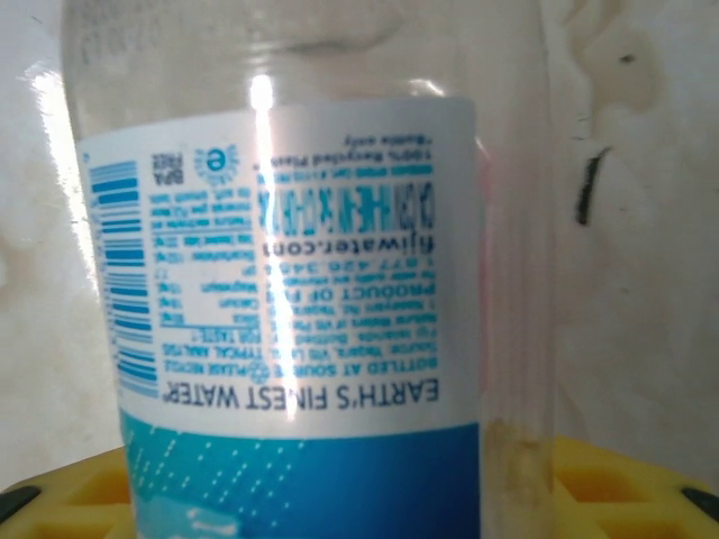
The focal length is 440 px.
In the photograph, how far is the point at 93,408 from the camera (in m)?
0.132

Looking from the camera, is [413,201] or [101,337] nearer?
[413,201]

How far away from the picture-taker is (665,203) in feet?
0.453

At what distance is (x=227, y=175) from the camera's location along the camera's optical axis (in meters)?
0.048

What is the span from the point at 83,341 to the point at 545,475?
127mm

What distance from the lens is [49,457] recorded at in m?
0.133

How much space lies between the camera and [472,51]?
0.125 metres

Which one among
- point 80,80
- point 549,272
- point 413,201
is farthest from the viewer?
point 549,272

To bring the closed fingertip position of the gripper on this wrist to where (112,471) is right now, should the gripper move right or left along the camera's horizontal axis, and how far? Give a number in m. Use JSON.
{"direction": "left", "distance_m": 0.039}

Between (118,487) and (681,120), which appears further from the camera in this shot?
(681,120)

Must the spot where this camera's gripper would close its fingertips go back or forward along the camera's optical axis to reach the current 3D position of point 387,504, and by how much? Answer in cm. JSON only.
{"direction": "back", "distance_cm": 4.3}

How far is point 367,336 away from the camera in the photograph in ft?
0.163

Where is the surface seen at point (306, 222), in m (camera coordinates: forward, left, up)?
(0.048, 0.006, 0.006)

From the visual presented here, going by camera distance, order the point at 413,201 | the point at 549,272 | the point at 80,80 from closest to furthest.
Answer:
the point at 413,201
the point at 80,80
the point at 549,272

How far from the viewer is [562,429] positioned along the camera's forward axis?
14.3cm

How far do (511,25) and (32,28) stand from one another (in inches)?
5.31

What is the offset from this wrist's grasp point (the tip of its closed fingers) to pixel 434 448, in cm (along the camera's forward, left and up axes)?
(-4.1, -0.8, 1.5)

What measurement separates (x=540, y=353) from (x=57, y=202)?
15.1 cm

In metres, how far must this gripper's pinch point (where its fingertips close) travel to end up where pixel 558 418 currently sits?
0.082

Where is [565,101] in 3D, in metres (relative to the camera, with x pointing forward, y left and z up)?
(0.132, -0.062, 0.052)

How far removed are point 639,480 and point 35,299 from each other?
5.99 inches

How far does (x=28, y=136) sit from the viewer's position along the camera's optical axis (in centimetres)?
12.3

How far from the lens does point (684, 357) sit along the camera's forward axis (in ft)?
0.472

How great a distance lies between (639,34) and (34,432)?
0.718ft

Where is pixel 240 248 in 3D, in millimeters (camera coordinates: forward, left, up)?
(49, 13, 3)

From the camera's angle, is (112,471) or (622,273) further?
(622,273)

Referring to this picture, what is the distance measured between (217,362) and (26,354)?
0.116 meters
